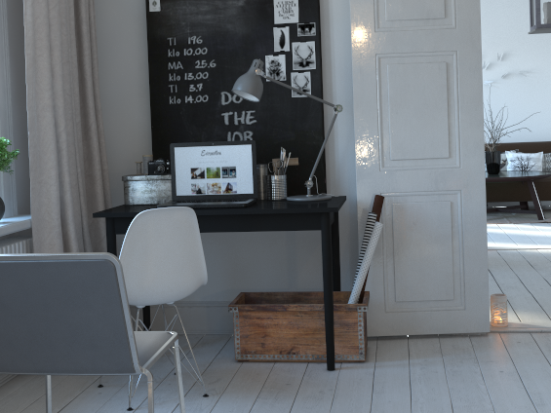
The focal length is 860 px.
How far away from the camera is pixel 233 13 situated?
4616mm

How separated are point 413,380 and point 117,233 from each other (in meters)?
1.52

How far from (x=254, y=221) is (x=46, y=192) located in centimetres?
100

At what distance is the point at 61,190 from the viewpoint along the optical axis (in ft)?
13.6

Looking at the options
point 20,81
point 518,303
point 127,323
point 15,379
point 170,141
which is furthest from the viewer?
point 518,303

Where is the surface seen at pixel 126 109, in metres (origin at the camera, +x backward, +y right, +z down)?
(-4.81, -0.84, -0.54)

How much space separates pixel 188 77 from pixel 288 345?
5.09 feet

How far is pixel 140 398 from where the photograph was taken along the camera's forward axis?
3.70 meters

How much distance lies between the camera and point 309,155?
463cm

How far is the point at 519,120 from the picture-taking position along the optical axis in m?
11.3

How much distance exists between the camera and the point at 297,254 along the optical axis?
187 inches

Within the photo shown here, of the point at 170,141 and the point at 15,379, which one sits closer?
the point at 15,379

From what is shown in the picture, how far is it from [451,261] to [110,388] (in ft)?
6.07

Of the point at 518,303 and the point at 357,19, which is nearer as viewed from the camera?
the point at 357,19

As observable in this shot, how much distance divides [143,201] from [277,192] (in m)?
0.69

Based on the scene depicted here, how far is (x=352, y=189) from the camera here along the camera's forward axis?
467 cm

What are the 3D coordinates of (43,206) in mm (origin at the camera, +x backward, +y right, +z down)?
(-4061, -1098, 2)

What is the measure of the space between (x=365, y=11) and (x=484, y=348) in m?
1.80

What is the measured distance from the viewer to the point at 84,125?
453cm

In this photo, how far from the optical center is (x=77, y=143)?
4351 mm

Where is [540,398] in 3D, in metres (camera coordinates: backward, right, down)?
(-3.54, 1.06, 0.77)

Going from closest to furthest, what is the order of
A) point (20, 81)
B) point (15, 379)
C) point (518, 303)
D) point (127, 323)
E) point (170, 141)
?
point (127, 323)
point (15, 379)
point (20, 81)
point (170, 141)
point (518, 303)
